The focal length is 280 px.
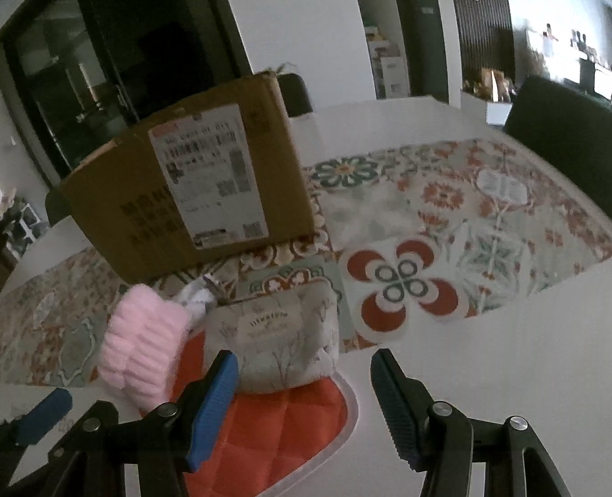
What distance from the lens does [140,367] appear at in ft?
0.47

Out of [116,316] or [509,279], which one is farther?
[509,279]

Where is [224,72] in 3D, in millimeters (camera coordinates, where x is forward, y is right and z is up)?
(1297, -446, 1003)

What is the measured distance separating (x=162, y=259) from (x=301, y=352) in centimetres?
19.1

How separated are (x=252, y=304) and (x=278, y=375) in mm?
72

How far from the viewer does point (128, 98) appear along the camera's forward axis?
47.66 inches

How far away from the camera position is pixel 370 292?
0.21 meters

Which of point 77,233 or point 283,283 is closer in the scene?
point 283,283

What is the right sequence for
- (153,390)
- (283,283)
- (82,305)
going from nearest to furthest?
(153,390)
(283,283)
(82,305)

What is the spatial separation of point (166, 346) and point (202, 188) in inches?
5.10

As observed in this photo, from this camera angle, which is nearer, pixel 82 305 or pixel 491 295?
pixel 491 295

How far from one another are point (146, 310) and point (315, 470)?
5.79 inches

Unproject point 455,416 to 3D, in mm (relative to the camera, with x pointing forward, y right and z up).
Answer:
(63, 45, -48)

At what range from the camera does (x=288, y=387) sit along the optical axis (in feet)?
0.49

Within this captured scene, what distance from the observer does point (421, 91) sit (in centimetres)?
290.0

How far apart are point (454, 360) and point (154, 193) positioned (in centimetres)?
26.6

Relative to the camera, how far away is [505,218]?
0.24 metres

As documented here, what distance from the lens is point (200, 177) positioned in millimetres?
213

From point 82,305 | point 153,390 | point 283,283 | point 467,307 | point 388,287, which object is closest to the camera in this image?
point 153,390

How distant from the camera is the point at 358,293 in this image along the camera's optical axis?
8.37 inches

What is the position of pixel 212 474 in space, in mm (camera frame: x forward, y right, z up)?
(123, -59, -137)

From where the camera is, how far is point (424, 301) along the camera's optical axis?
0.19 metres

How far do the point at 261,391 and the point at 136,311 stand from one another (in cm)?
9.6
